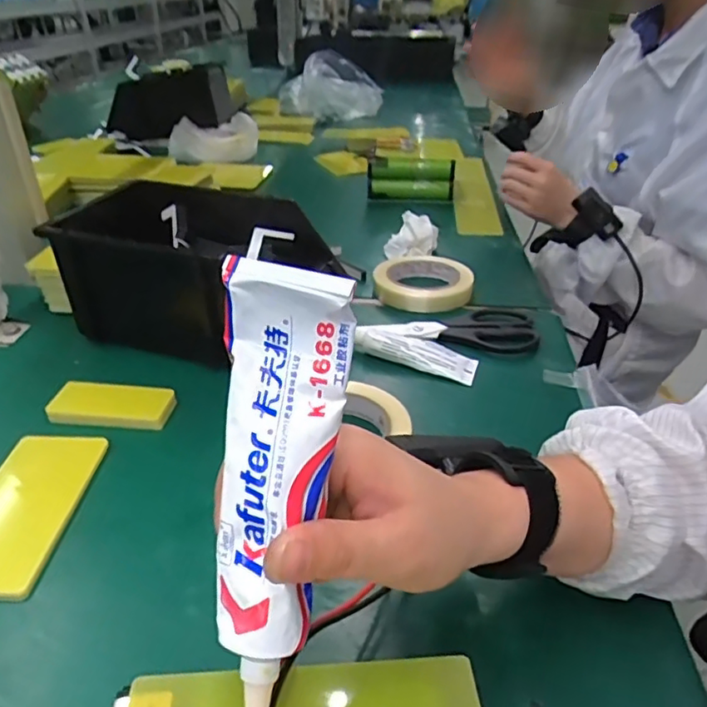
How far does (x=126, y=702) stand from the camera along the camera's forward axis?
0.785ft

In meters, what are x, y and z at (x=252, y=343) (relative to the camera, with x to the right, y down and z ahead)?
(-0.036, -0.003, 0.208)

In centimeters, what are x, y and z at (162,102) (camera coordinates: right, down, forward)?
(-39.1, -51.3, 120.5)

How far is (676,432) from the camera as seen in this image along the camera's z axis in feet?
1.131

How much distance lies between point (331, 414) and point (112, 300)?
41.0 centimetres

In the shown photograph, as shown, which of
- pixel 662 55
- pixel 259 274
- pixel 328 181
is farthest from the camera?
pixel 328 181

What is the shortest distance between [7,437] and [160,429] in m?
0.125

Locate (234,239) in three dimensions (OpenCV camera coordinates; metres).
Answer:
(-0.130, -0.125, 0.642)

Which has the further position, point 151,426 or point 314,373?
point 151,426

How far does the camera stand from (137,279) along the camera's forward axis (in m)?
0.520

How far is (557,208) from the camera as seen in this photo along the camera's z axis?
827 mm

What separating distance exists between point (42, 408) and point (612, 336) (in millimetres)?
760

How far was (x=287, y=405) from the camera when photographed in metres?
0.203

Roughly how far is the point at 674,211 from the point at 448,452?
624 mm

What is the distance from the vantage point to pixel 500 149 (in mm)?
936

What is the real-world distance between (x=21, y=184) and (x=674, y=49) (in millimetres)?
871

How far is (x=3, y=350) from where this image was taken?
1.904 feet

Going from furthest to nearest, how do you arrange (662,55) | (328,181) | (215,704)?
1. (328,181)
2. (662,55)
3. (215,704)

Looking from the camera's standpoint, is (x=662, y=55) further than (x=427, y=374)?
Yes

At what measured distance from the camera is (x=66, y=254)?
0.526 m

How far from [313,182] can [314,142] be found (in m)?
0.271

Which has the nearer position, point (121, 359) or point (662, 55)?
point (121, 359)

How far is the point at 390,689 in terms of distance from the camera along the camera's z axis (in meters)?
0.245
